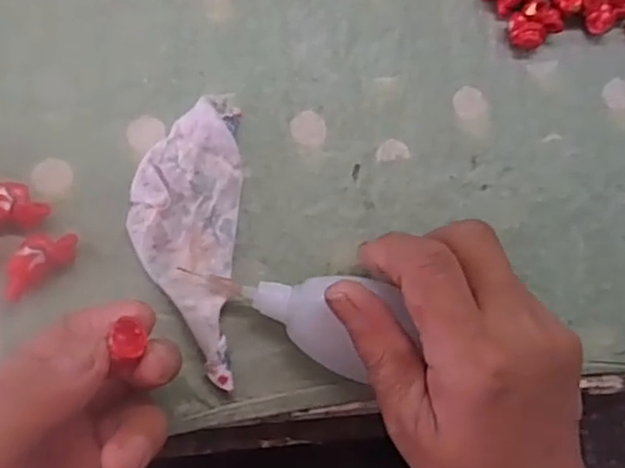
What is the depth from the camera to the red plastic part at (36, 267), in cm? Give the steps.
Edge pixels: (5, 287), (77, 237)
Physical span parallel to the image plane ~ 3.9 cm
Span in pixels = sqrt((77 - 5)**2 + (287 - 237)**2) = 88 px
Focal length ~ 680 px
Distance = focal length * physical span / span in pixels = 680 * 3.9 / 88 = 30.1 cm
